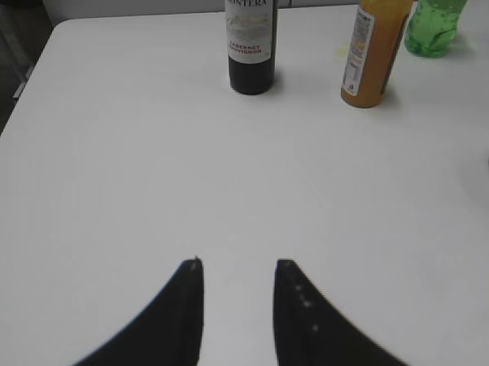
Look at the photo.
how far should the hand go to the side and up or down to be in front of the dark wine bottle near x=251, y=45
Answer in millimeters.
Before approaching the dark wine bottle near x=251, y=45, the arm must first move 19 mm to the right and 60 mm up.

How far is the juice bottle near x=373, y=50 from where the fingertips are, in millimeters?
The distance from the fingertips to the juice bottle near x=373, y=50 is 393 mm.

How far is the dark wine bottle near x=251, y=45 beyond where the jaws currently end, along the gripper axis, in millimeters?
Only counting the approach direction, the dark wine bottle near x=251, y=45 is forward of the fingertip plane by 387 mm.

